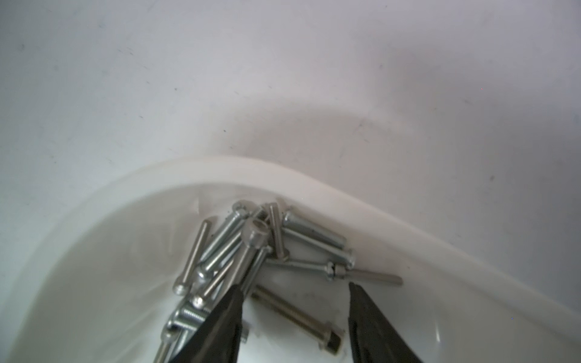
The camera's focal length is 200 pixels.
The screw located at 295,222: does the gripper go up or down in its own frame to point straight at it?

Go up.

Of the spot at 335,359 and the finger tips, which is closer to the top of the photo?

The finger tips are closer to the top edge than the spot at 335,359.

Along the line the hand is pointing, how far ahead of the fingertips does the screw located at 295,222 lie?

Something like 0.8in.

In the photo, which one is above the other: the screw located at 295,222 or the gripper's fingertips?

In the photo, the screw located at 295,222 is above the gripper's fingertips.

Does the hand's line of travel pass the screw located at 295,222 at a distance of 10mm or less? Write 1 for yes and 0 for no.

0

